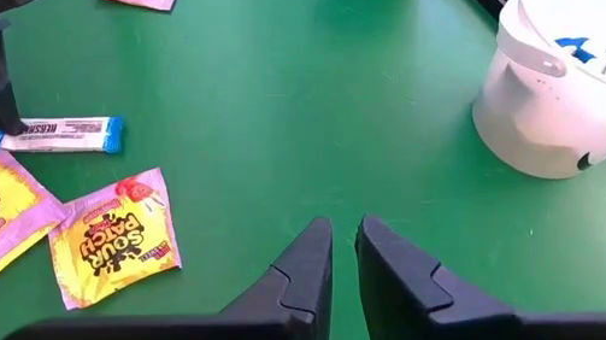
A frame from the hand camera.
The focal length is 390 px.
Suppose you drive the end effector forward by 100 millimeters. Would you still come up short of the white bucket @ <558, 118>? Yes
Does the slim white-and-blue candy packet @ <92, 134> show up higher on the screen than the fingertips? Yes
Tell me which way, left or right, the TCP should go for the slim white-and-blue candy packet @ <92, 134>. Left
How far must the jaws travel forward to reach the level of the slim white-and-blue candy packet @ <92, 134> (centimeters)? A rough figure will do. 19 centimeters
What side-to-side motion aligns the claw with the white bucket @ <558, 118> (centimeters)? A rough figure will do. 16 centimeters right
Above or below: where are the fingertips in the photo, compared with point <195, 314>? Above
